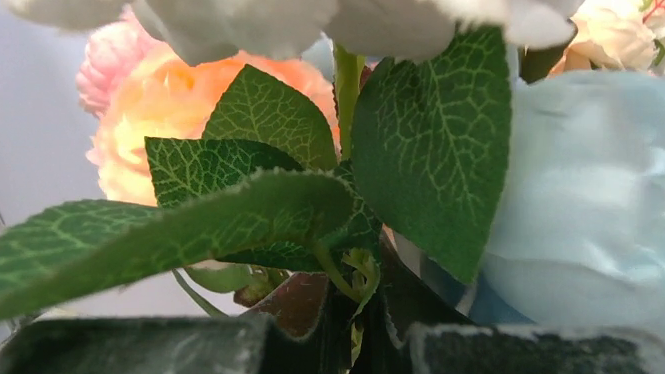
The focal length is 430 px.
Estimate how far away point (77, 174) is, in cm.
50.2
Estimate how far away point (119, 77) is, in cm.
20.2
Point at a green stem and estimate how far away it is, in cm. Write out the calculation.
Position in the image: (322, 252)
Opposite edges: (313, 242), (354, 300)
Size in pixels = √((354 − 313)² + (300 − 242)²) = 71 px
Physical size ≈ 1.5 cm
Depth = focal length × physical size / size in pixels = 430 × 1.5 / 71 = 9.1 cm
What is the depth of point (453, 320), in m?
0.073
